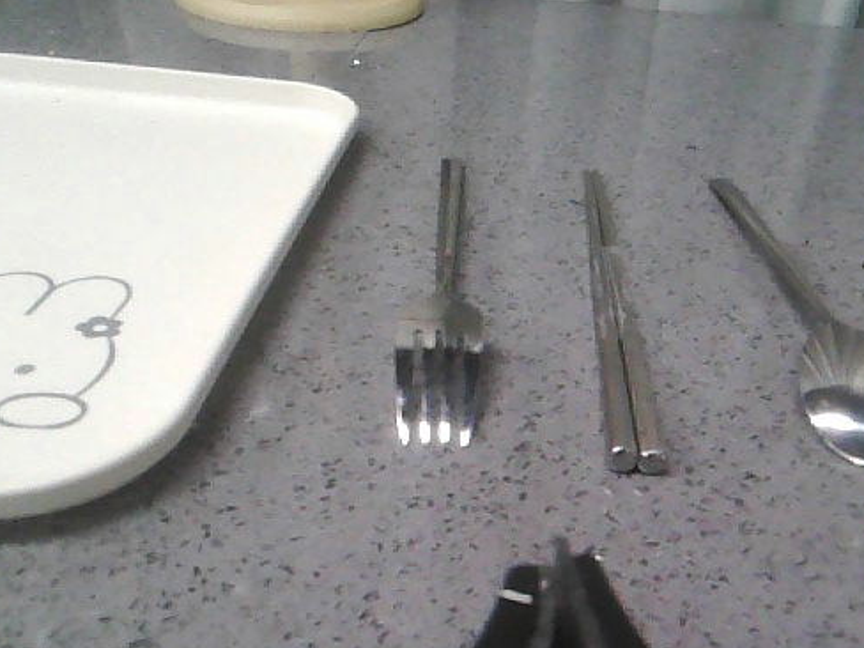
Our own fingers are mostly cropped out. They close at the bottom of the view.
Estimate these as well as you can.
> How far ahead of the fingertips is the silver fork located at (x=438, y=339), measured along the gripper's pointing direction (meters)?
0.123
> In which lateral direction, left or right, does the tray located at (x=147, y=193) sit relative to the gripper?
left
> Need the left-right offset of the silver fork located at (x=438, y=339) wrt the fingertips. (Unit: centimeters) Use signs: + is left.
+3.1
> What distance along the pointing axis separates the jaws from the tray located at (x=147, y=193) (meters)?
0.216
